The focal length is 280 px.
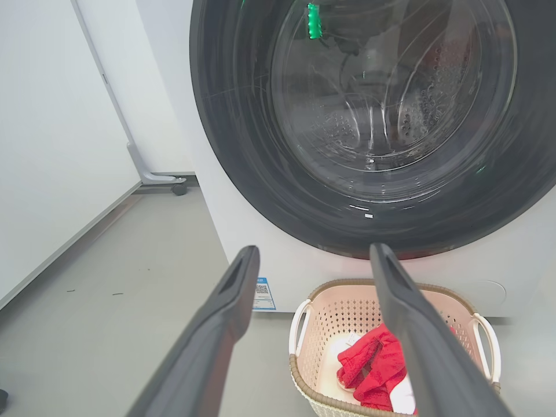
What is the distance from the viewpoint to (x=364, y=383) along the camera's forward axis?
385 mm

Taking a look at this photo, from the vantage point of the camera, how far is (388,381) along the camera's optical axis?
14.82 inches

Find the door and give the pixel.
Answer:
(241, 145)

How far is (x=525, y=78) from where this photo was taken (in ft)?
0.934

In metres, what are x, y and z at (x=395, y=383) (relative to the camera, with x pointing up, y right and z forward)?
(-0.253, 0.168, 0.374)

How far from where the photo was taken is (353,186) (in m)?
0.421

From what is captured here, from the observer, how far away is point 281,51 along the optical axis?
1.195 feet

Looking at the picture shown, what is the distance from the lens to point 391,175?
1.344 ft

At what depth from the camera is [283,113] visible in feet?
1.327

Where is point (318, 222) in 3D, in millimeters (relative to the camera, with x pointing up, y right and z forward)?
(-22, 64, 434)

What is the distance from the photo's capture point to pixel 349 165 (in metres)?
0.421
